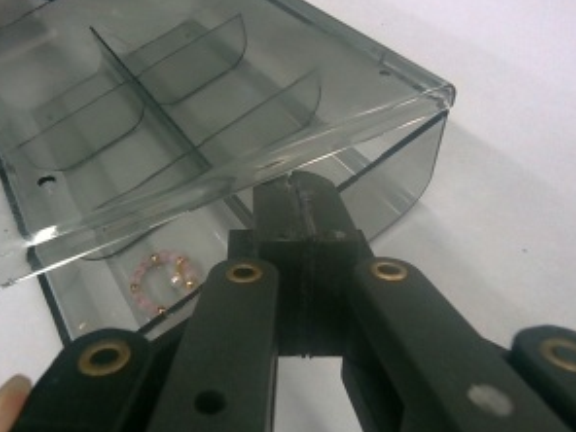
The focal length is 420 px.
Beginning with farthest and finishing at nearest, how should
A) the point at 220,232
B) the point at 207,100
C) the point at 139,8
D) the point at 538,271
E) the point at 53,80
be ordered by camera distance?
the point at 139,8
the point at 53,80
the point at 207,100
the point at 220,232
the point at 538,271

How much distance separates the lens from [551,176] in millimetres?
157

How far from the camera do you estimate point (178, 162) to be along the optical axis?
0.173 meters

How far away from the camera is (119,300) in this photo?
0.154m

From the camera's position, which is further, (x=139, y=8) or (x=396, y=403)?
(x=139, y=8)

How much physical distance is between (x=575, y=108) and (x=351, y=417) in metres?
0.146

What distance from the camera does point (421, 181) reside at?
157mm

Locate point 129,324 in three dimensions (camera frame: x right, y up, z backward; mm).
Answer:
(-57, -39, -148)

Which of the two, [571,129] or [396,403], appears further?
[571,129]

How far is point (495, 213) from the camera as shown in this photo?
15.3 cm

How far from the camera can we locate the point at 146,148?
187 mm

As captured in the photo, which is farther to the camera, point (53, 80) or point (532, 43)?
point (53, 80)

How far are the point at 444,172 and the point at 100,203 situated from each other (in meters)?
0.142

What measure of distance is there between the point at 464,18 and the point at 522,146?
3.31 inches

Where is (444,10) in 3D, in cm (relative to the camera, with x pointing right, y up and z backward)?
(7.9, 10.4, -21.6)

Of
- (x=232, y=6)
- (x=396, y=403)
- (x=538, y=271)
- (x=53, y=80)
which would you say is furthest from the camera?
(x=53, y=80)

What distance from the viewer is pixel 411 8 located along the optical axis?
221 mm

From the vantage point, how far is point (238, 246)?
9.3 centimetres

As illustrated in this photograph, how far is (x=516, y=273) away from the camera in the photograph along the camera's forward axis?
0.461 ft

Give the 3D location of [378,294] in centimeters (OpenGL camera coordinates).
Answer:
(1.5, -1.3, -7.2)

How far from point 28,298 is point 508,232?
180mm

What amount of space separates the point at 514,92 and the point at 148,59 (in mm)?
176

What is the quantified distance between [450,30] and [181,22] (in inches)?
5.41
